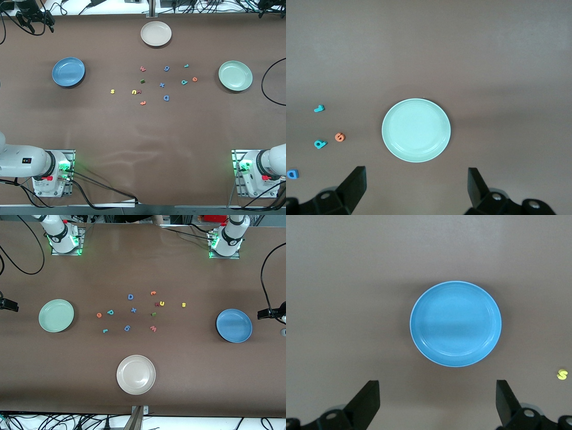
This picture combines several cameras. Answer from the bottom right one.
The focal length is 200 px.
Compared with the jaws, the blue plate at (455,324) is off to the right.
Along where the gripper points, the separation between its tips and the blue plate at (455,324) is 282 millimetres.
